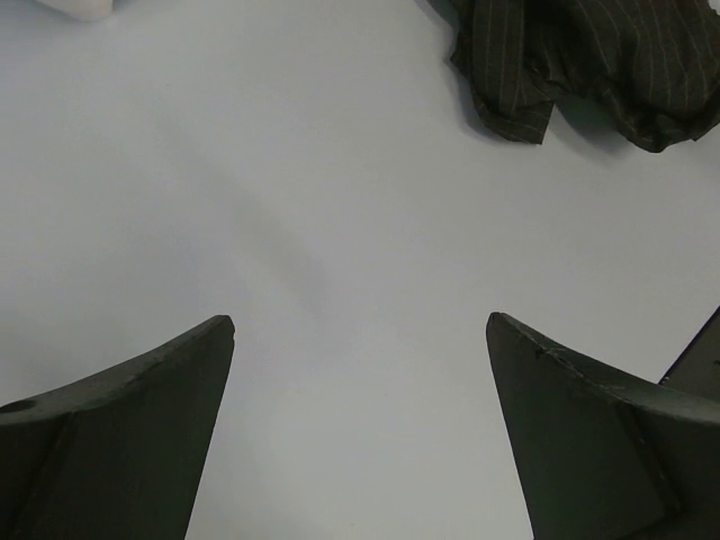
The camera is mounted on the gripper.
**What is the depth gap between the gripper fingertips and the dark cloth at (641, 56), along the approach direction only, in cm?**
22.3 cm.

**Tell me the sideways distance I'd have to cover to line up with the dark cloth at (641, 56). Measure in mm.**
Right 195 mm.

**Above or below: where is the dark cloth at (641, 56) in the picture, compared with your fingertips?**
Above.

